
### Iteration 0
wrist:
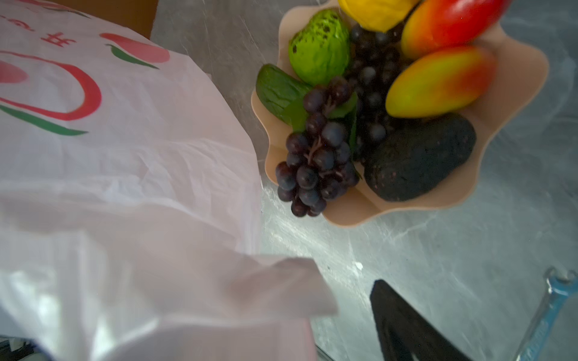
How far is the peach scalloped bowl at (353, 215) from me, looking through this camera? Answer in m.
0.204 meters
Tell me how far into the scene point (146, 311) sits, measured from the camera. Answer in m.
0.061 meters
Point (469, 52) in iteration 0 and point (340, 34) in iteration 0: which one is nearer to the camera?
point (469, 52) in iteration 0

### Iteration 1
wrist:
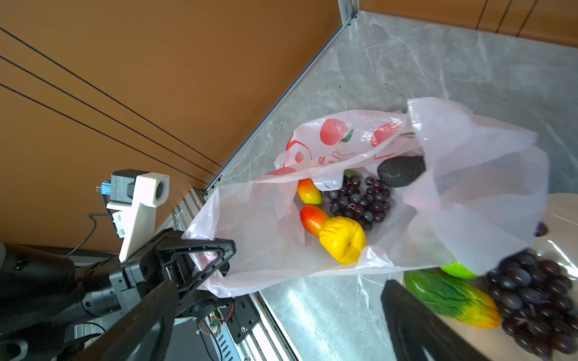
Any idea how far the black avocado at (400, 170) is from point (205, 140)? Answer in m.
0.501 meters

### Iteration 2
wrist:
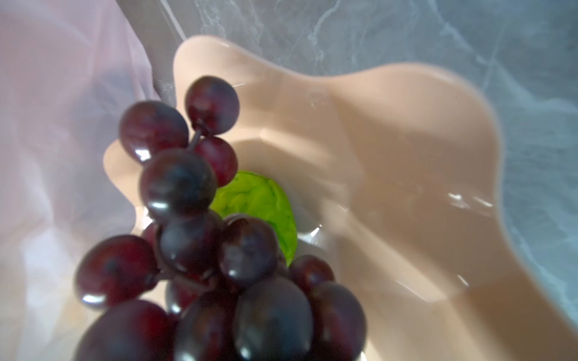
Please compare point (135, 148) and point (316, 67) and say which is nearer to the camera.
point (135, 148)
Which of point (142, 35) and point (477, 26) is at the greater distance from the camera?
point (142, 35)

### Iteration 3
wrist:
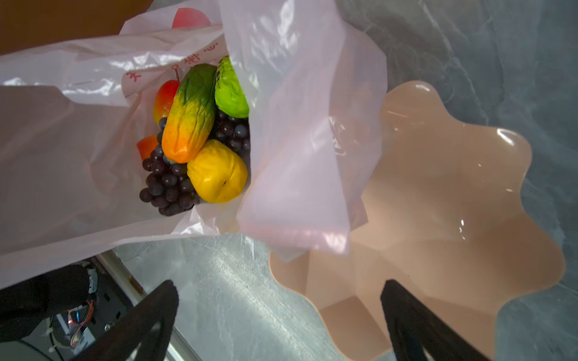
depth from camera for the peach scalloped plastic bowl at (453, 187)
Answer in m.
0.223 meters
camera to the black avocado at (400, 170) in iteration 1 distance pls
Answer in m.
0.357 meters
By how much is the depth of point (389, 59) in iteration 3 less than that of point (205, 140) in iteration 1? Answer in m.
0.307 meters
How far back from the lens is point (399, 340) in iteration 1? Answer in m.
0.083 meters
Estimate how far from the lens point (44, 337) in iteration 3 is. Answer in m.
0.343 meters
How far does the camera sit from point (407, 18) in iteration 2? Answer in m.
0.108 meters
